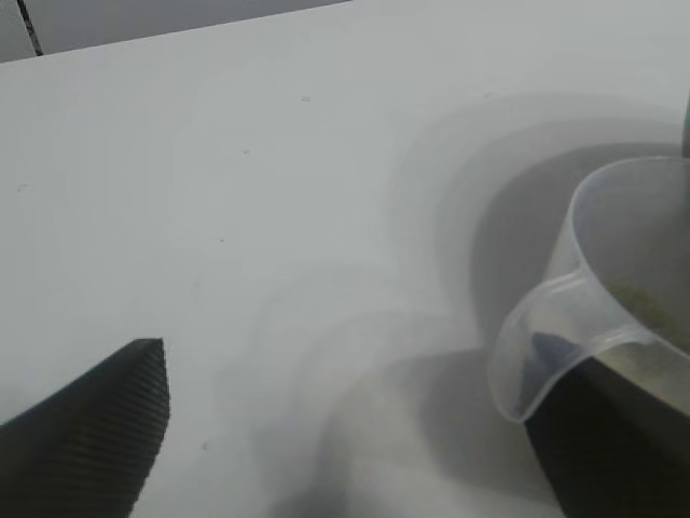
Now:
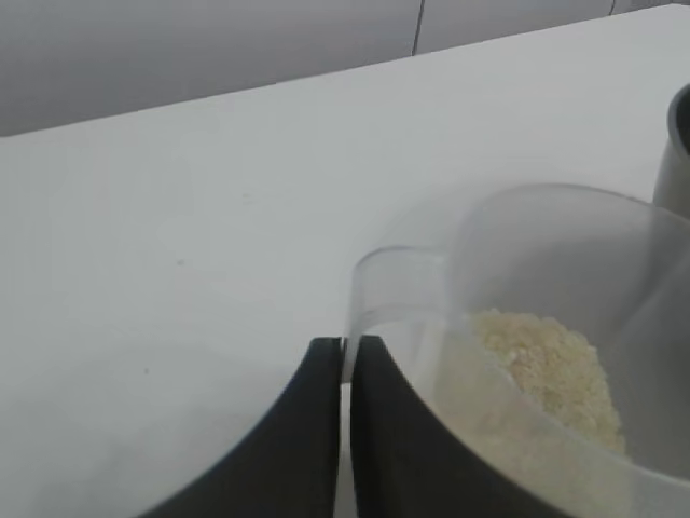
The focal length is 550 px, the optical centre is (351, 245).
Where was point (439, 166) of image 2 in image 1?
[485, 70]
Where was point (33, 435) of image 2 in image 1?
[101, 282]
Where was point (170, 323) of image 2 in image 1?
[221, 198]
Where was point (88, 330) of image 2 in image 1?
[147, 201]
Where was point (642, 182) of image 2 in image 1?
out of view
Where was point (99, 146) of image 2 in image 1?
[154, 44]
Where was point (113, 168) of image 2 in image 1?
[167, 64]
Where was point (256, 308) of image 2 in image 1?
[300, 189]
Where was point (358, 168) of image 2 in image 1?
[403, 70]
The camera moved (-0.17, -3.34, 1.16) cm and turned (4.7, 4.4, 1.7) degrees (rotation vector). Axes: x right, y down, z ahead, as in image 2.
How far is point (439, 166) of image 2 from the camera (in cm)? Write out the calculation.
In image 1: (485, 70)
Lens distortion: small
With the camera's turn undone = (485, 70) rotated by (-4.7, -4.4, -1.7) degrees = (434, 118)
Disparity in y = 118 − 166 = -48 px
Pixels from centre = 118 − 245 = -127 px
Depth = (focal length × move down − pixels from centre × move ahead) ÷ disparity = (550 × (-3.34) − (-127) × 1.16) ÷ (-48) = (-1837 − (-147.32)) ÷ (-48) = -1689.68 ÷ (-48) = 35.2 cm
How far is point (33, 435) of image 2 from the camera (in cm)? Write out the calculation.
In image 1: (101, 282)
Lens distortion: small
With the camera's turn undone = (101, 282) rotated by (-4.7, -4.4, -1.7) degrees = (47, 339)
Disparity in y = 339 − 435 = -96 px
Pixels from centre = 339 − 245 = 94 px
Depth = (focal length × move down − pixels from centre × move ahead) ÷ disparity = (550 × (-3.34) − 94 × 1.16) ÷ (-96) = (-1837 − 109.04) ÷ (-96) = -1946.04 ÷ (-96) = 20.3 cm
